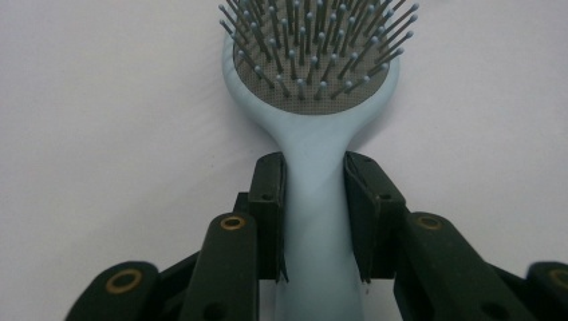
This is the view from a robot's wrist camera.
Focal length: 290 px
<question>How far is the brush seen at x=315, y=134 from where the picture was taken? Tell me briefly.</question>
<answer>Around 9.1 centimeters.</answer>
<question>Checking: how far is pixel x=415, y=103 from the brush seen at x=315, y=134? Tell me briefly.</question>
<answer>Somewhere around 6.2 centimeters.</answer>
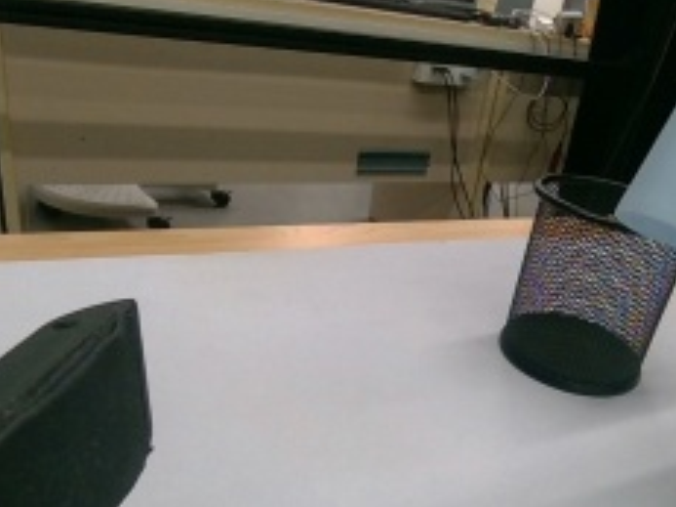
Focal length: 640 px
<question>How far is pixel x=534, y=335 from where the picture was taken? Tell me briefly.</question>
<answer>Around 34.1 centimeters.</answer>
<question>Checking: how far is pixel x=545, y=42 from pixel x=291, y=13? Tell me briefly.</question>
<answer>Somewhere around 63.2 centimeters.</answer>
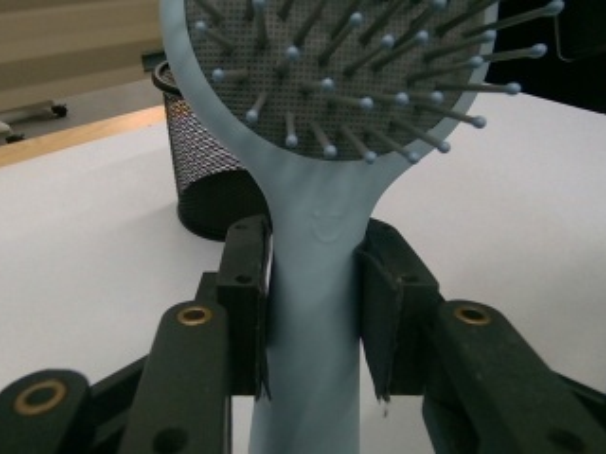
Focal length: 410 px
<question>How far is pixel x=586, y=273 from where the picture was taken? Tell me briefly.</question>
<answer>Around 25.9 centimeters.</answer>
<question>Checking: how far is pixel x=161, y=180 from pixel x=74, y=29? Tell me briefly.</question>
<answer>Somewhere around 117.8 centimeters.</answer>
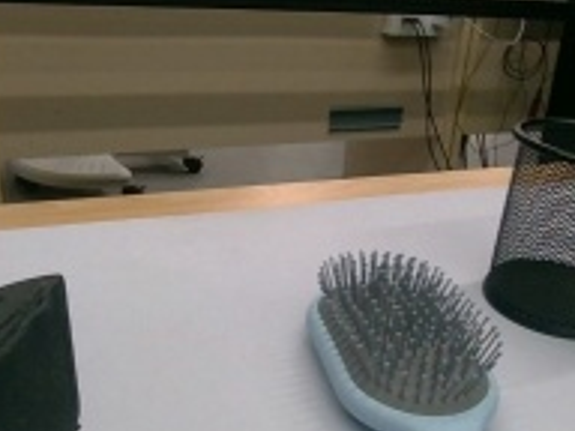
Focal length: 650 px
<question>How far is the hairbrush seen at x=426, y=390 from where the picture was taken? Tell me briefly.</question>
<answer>Around 25.8 centimeters.</answer>
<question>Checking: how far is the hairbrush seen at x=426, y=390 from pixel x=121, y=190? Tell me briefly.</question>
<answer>Somewhere around 189.1 centimeters.</answer>
